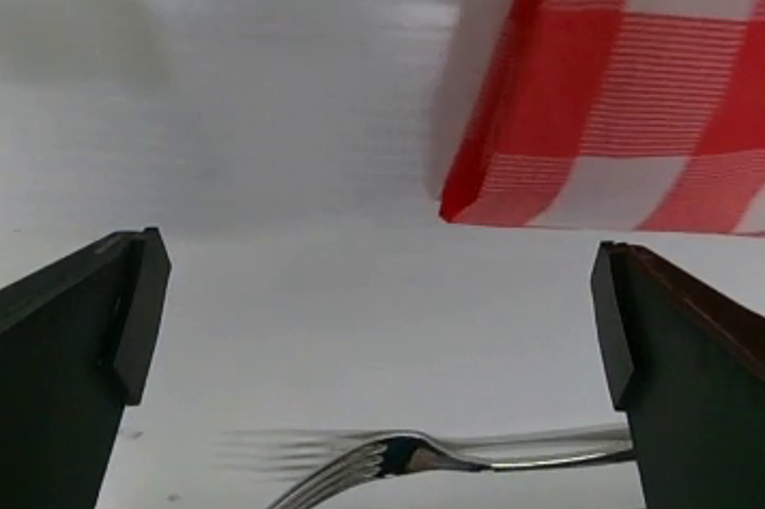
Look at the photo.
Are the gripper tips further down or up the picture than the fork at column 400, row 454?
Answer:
Up.
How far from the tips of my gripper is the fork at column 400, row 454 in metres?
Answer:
Approx. 0.147 m.
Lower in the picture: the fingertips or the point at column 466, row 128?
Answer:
The fingertips.
